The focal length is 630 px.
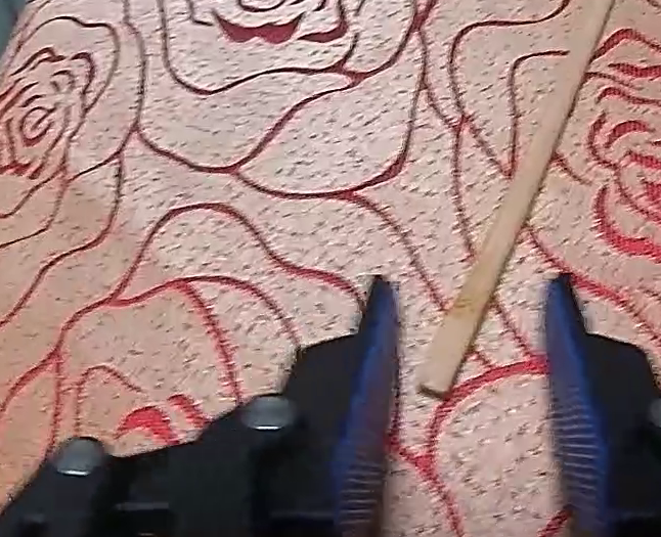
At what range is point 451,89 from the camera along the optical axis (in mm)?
164

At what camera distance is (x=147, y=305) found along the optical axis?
0.489 feet

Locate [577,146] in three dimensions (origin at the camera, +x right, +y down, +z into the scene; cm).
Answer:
(6.2, -3.0, 14.7)

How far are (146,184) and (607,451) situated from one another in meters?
0.135

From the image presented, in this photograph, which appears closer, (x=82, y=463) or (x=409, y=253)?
(x=82, y=463)

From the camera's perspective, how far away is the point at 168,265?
0.153m

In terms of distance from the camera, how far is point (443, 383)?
0.126 metres

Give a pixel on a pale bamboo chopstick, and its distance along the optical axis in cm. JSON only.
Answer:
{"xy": [537, 149], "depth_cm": 14.8}

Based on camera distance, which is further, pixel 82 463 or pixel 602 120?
pixel 602 120

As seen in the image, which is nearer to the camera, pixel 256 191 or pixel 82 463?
pixel 82 463

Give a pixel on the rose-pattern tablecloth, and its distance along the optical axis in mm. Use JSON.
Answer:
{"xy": [261, 98], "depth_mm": 176}

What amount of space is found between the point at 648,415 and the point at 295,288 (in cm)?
8.4

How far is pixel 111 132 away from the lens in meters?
0.182

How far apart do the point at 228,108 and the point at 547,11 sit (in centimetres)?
10.1

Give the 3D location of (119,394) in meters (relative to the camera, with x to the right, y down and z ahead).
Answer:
(-0.049, 0.030, 0.139)

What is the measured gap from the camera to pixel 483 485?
0.114 metres

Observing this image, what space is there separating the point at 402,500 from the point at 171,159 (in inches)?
4.27

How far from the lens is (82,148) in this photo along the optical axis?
0.181 metres

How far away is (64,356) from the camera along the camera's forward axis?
5.75 inches
